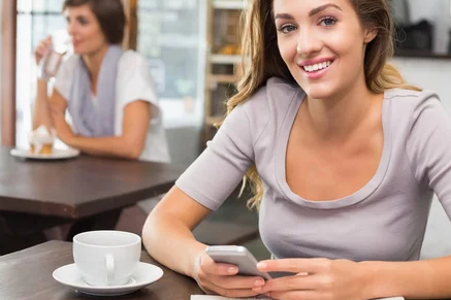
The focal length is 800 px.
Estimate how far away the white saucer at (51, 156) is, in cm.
279.5
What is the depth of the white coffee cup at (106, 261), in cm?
123.4
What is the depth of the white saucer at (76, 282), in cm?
126.5
